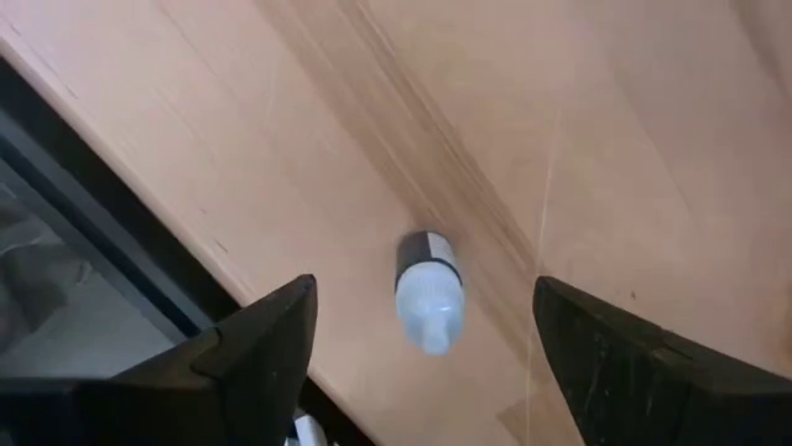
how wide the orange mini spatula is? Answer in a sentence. I don't see an orange mini spatula.
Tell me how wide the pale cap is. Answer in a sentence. From the image, the width of the pale cap is estimated at 0.015m.
